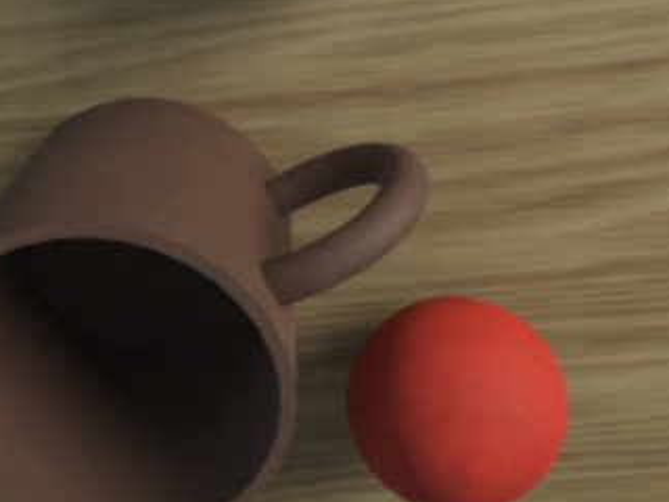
estimated depth of the ball at (456, 404)	8.3 inches
estimated depth of the mug at (130, 337)	9.9 inches
estimated depth of the surface at (172, 249)	6.2 inches
estimated depth of the surface at (435, 457)	8.3 inches
